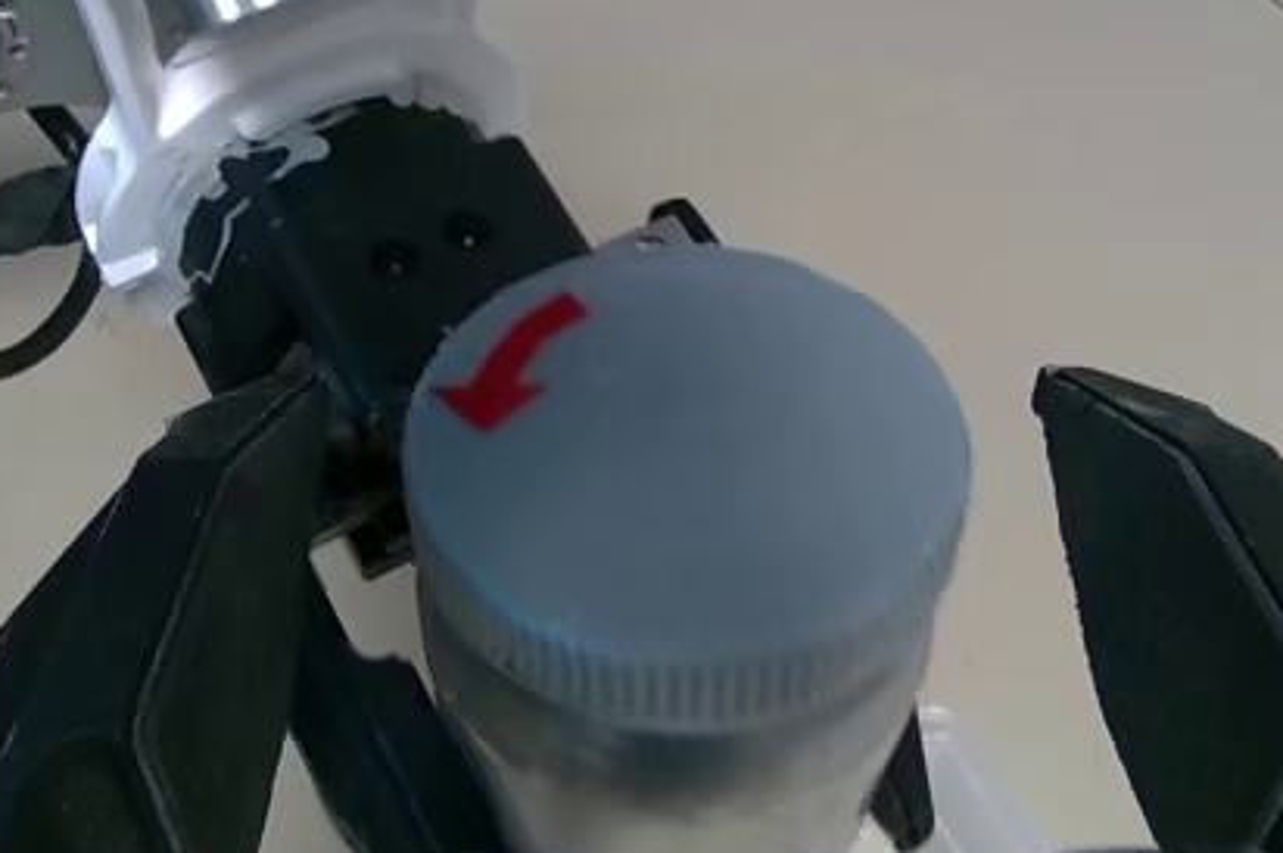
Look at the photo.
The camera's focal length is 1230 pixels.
Is the 1 inch finger gap wide enough to fit the round grey cap at (689, 459)?
A: Yes B: No
Answer: B
Would a person carrying the round grey cap at (689, 459) over to the red arrow have to move it toward the right or the left side of the photo?
A: right B: left
Answer: B
